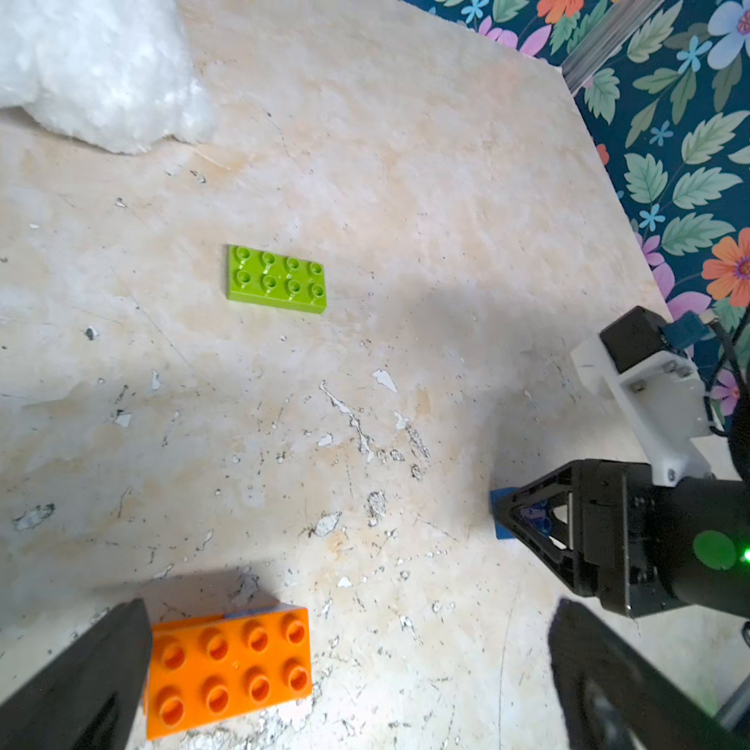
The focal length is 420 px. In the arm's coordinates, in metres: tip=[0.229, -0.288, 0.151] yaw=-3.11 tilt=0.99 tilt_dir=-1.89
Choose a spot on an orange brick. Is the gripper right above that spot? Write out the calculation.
Orange brick: at (227, 663)
Spot straight below the gripper: (226, 608)
Error right in the picture ≈ -0.004 m
Error up in the picture ≈ -0.018 m
Picture right, in the arm's axes = (cos(yaw), sin(yaw)) = (cos(-3.11), sin(-3.11)) = (-1.000, -0.032)
Picture up, in the arm's axes = (-sin(yaw), cos(yaw)) = (0.032, -1.000)
Move = error right × picture right + error up × picture up = -0.004 × (-1.000, -0.032) + (-0.018) × (0.032, -1.000) = (0.003, 0.018) m
Target = tip + move = (0.229, -0.288) + (0.003, 0.018) = (0.232, -0.270) m
Length of the move = √(0.003² + 0.018²) = 0.018 m
Lined up (within 0.02 m)? 0.018 < 0.02, so yes
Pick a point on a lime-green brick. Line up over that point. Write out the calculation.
Lime-green brick: at (270, 280)
Spot straight below the gripper: (226, 608)
Error right in the picture ≈ 0.002 m
Error up in the picture ≈ 0.172 m
Picture right, in the arm's axes = (cos(yaw), sin(yaw)) = (cos(-3.11), sin(-3.11)) = (-1.000, -0.032)
Picture up, in the arm's axes = (-sin(yaw), cos(yaw)) = (0.032, -1.000)
Move = error right × picture right + error up × picture up = 0.002 × (-1.000, -0.032) + 0.172 × (0.032, -1.000) = (0.004, -0.172) m
Target = tip + move = (0.229, -0.288) + (0.004, -0.172) = (0.233, -0.460) m
Length of the move = √(0.004² + (-0.172)²) = 0.172 m
Lined up before moving (within 0.02 m)? 0.172 ≥ 0.02, so no
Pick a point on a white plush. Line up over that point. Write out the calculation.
White plush: at (92, 61)
Spot straight below the gripper: (226, 608)
Error right in the picture ≈ -0.101 m
Error up in the picture ≈ 0.207 m
Picture right, in the arm's axes = (cos(yaw), sin(yaw)) = (cos(-3.11), sin(-3.11)) = (-1.000, -0.032)
Picture up, in the arm's axes = (-sin(yaw), cos(yaw)) = (0.032, -1.000)
Move = error right × picture right + error up × picture up = -0.101 × (-1.000, -0.032) + 0.207 × (0.032, -1.000) = (0.108, -0.204) m
Target = tip + move = (0.229, -0.288) + (0.108, -0.204) = (0.337, -0.492) m
Length of the move = √(0.108² + (-0.204)²) = 0.231 m
Lined up before moving (within 0.02 m)? 0.231 ≥ 0.02, so no
